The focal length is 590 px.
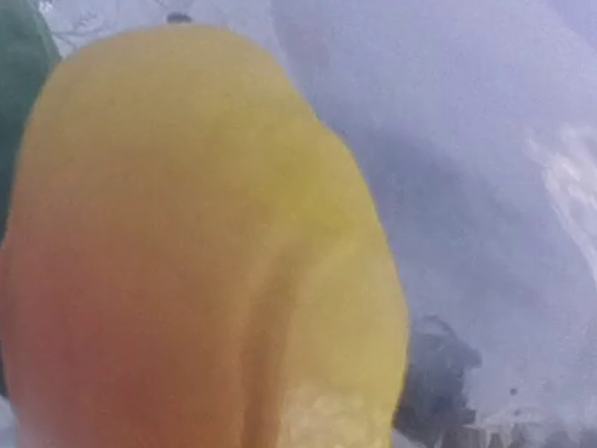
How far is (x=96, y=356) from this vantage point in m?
0.064

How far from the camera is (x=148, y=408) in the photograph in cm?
6.3

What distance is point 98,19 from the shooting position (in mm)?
305

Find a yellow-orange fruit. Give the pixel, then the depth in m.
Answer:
[203,372], 0.063 m

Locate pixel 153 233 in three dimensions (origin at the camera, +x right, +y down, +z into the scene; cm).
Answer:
(-1.6, 0.1, 6.6)

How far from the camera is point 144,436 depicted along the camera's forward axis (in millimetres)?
62

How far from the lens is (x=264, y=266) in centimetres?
6.7

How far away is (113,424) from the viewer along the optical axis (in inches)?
2.48

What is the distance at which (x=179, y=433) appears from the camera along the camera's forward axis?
62 millimetres

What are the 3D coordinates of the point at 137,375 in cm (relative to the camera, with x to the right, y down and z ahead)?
(-1.8, 1.7, 6.3)

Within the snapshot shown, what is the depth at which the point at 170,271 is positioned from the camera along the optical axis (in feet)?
0.213
